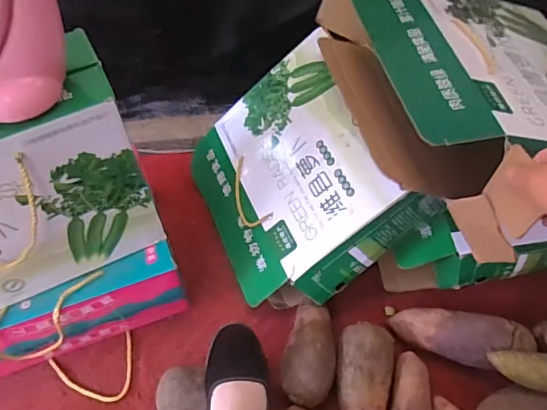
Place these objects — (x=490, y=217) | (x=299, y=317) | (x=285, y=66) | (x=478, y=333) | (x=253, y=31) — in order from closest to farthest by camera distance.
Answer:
(x=490, y=217) < (x=478, y=333) < (x=299, y=317) < (x=285, y=66) < (x=253, y=31)

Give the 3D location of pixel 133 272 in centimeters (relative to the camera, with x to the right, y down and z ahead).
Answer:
(-19.9, 9.8, 70.1)

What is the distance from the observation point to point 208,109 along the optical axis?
3.403ft

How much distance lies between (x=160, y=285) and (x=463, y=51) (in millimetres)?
515

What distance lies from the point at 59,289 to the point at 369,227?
451mm

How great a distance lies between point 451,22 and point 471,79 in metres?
0.129

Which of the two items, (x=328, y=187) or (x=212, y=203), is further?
(x=212, y=203)

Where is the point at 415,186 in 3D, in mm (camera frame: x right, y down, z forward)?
(185, -24, 642)

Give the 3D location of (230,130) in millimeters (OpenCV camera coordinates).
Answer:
(-77, -133, 901)

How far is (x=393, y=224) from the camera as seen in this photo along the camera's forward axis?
708mm

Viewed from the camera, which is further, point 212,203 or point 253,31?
point 253,31

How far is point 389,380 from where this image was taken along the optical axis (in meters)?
0.705

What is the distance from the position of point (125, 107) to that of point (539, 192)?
76.5cm

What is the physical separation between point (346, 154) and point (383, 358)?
304mm

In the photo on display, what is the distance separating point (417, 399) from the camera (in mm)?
679

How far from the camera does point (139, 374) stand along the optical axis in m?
0.757

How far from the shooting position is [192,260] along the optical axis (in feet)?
2.936

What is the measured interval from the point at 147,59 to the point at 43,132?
42.6cm

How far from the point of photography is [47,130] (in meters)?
0.516

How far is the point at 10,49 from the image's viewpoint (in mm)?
478

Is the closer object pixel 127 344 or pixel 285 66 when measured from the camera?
pixel 127 344

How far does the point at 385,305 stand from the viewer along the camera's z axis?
0.822 meters

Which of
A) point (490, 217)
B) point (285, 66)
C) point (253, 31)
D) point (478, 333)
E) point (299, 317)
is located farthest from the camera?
point (253, 31)
